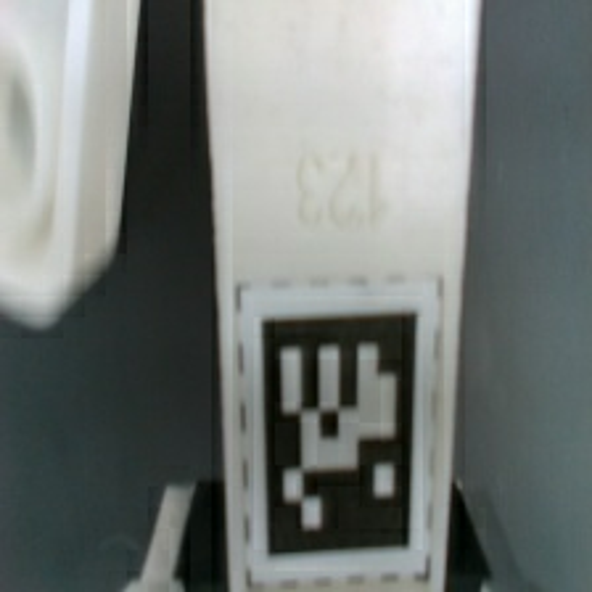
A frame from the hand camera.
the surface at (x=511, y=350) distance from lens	0.160 meters.
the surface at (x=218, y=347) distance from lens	0.164 meters.
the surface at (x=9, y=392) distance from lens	0.170 meters.
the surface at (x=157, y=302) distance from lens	0.162 meters.
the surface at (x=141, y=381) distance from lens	0.167 meters.
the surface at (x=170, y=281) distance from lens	0.161 meters.
